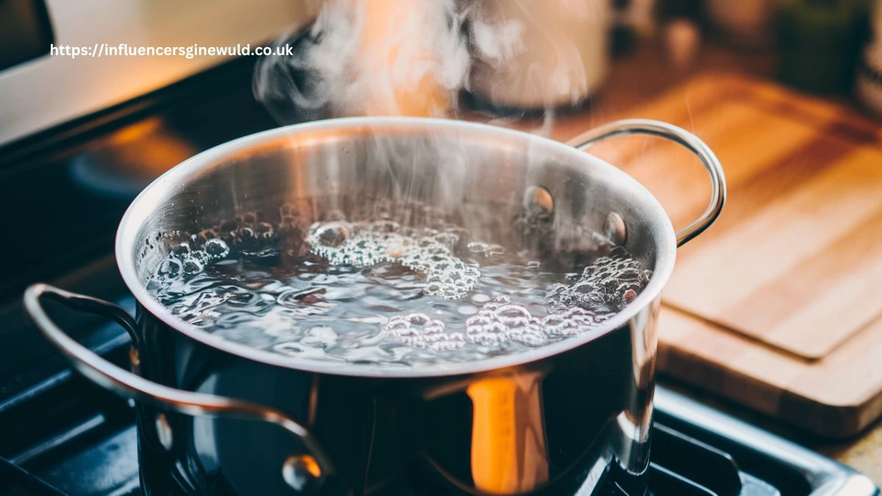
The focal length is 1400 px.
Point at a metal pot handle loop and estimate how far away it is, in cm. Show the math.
Pixel: (149, 386)
Edge pixels: (25, 304), (331, 469)
Apparent size = sqrt((331 - 25)^2 + (469 - 304)^2) = 348 px
Real size ≈ 13.2 cm
Depth = focal length * real size / apparent size = 1400 * 13.2 / 348 = 53.1 cm
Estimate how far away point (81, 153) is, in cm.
78.2
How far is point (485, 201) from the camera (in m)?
0.755
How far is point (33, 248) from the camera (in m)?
0.781
